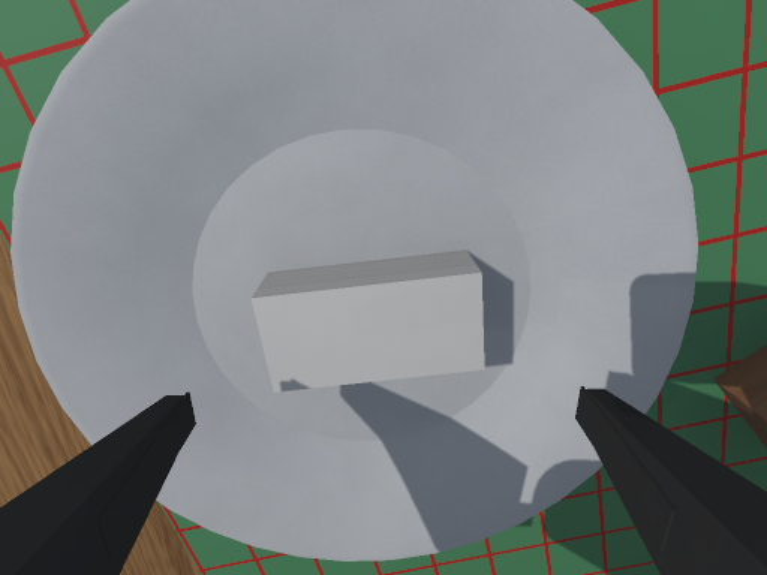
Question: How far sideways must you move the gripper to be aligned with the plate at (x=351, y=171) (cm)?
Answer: 1.0cm to the left.

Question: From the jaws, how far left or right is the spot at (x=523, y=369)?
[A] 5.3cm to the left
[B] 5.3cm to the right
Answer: [B] 5.3cm to the right

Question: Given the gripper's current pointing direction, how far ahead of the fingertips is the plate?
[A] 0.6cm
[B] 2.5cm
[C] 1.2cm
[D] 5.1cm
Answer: [D] 5.1cm

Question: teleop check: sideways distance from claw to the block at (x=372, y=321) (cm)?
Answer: 0.4cm to the left.

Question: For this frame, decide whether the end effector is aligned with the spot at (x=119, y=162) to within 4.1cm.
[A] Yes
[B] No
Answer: [B] No

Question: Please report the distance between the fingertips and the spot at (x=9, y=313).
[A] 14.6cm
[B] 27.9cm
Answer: [A] 14.6cm

